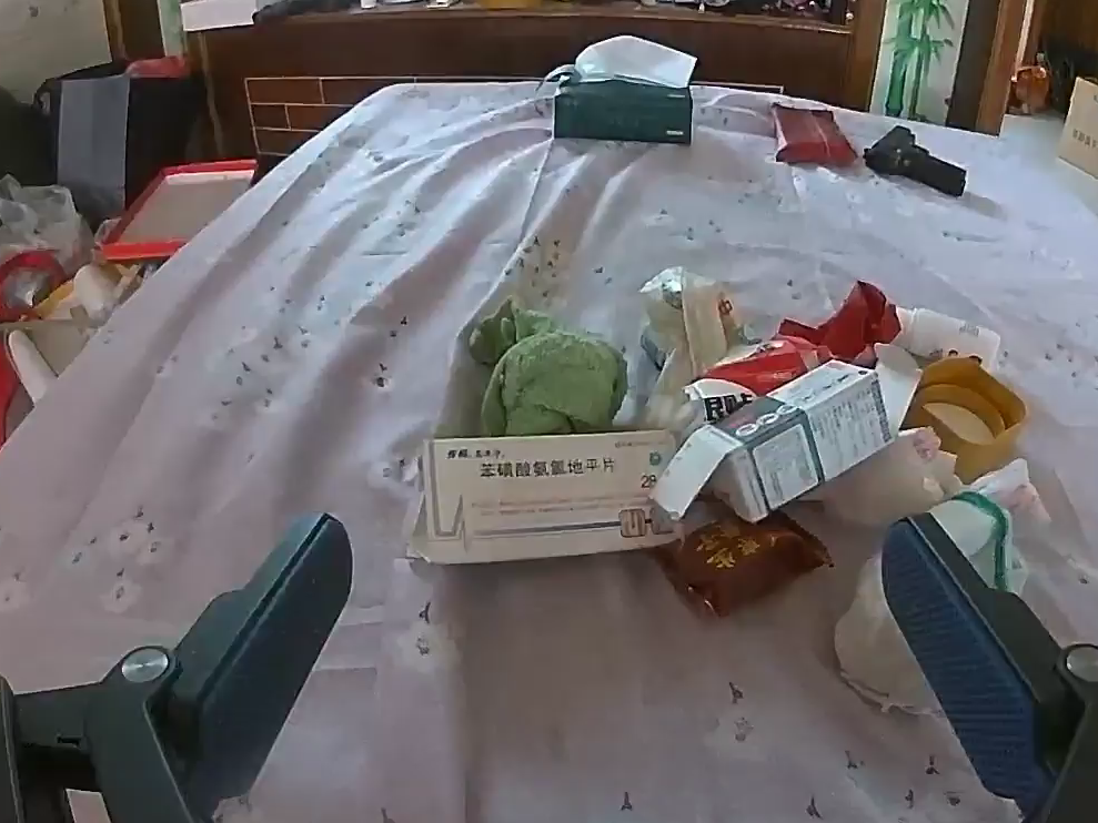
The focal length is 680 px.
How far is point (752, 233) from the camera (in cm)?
54.3
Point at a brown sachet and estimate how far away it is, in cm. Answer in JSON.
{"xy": [731, 562], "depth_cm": 25.1}
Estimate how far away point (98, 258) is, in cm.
82.8
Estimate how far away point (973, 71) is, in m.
1.040
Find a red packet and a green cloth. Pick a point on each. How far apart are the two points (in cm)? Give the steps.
Red packet: pixel (811, 138), depth ≈ 70.3 cm
Green cloth: pixel (557, 383), depth ≈ 30.5 cm
Offset in the image plane ≈ 32.9 cm
Depth offset = 70.3 − 30.5 = 39.8 cm
Total distance = √(offset in the image plane² + depth offset²) = √(32.9² + 39.8²) = 51.6 cm
